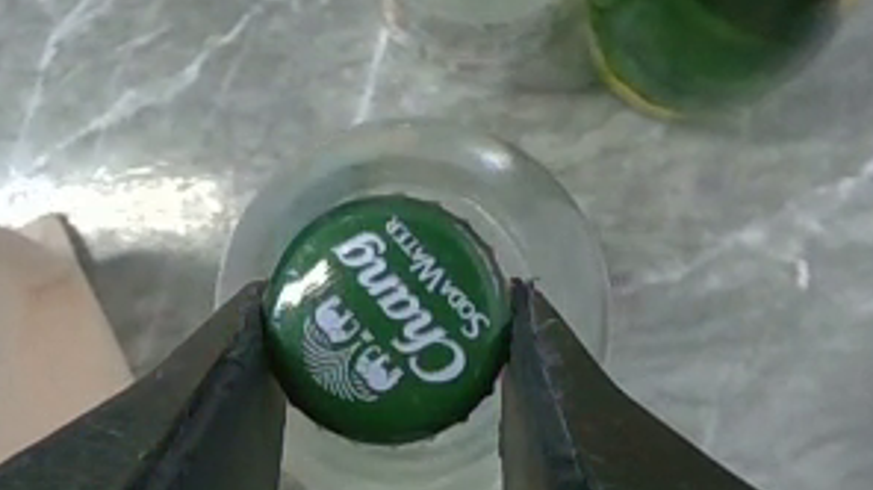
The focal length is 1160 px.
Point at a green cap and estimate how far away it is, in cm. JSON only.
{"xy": [387, 296], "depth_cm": 13.6}
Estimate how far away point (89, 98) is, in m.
0.389
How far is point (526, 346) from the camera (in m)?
0.131
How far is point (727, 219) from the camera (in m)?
0.384
